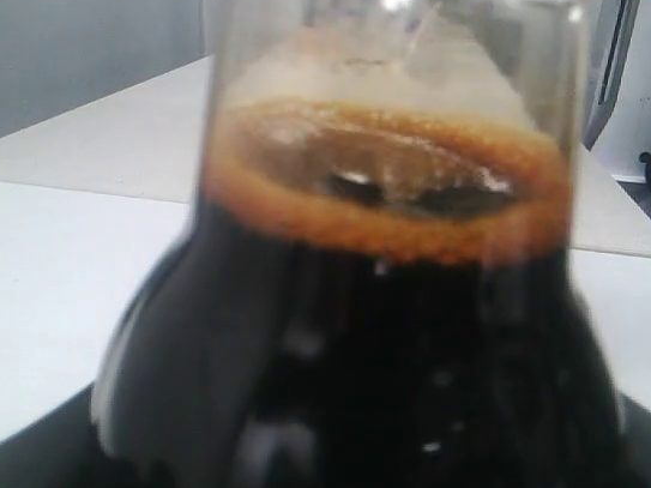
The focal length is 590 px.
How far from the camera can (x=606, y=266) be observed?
47.4cm

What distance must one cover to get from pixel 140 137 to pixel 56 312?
1.279ft

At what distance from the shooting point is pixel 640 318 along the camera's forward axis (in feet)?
1.32

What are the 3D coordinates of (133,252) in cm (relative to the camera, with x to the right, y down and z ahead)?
(-13.8, 0.6, 43.2)

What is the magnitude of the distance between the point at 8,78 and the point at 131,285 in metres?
0.92

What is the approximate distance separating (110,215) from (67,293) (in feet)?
0.40

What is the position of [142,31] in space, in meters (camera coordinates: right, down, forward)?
(-0.488, -0.566, 1.566)

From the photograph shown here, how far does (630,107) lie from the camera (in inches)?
98.79

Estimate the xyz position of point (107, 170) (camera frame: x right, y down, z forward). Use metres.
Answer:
(-0.218, -0.074, 0.596)

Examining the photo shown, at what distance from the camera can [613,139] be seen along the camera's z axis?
2590 millimetres

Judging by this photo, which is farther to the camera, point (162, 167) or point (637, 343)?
point (162, 167)

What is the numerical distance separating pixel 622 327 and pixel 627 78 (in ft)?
8.09

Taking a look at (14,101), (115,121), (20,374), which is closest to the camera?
(20,374)

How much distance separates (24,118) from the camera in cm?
116.2

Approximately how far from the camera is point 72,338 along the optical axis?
13.31 inches

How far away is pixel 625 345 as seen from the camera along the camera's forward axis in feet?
1.23

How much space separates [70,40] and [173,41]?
50.6 cm

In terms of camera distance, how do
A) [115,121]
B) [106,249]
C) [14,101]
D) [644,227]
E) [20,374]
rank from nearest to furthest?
[20,374] → [106,249] → [644,227] → [115,121] → [14,101]

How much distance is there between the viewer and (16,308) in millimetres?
364

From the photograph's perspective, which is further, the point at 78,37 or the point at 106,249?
the point at 78,37

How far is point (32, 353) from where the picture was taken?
326 mm

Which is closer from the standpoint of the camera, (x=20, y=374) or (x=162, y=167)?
(x=20, y=374)

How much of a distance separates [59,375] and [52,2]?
113.9 cm
